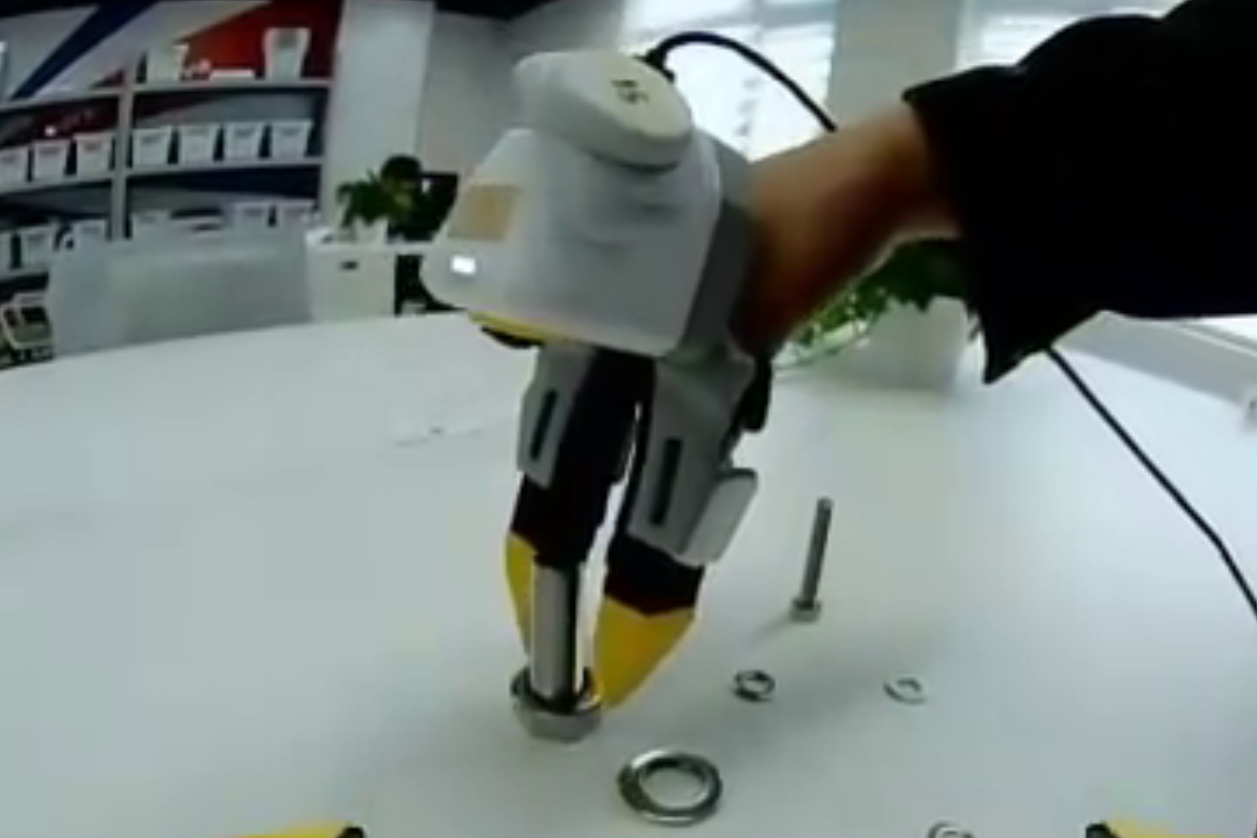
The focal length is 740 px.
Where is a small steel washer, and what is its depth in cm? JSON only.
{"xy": [651, 762], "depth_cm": 24.9}
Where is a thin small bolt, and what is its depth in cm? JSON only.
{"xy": [822, 518], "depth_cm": 34.3}
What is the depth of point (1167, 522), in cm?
58.4
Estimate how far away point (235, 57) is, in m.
3.482
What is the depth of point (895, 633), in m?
0.356
